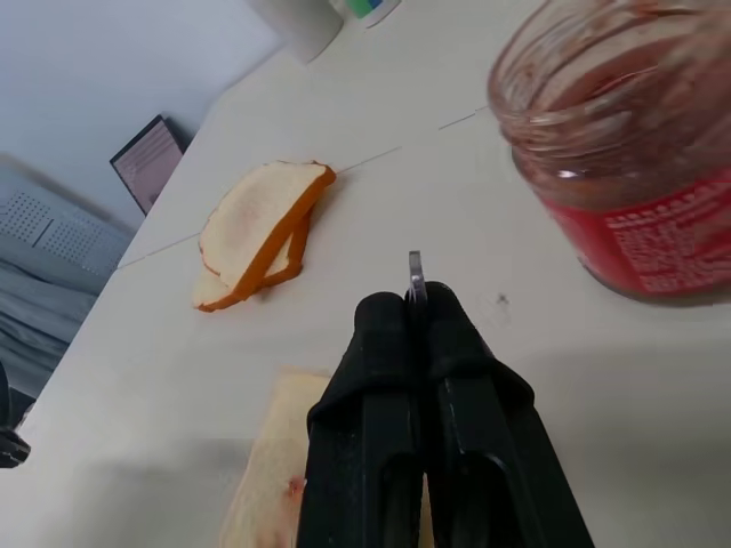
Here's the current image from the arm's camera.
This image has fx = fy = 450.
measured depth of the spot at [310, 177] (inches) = 13
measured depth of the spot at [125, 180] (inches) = 46
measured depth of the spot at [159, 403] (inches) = 14
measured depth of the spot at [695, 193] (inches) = 4
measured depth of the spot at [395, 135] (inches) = 12
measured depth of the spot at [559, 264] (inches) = 7
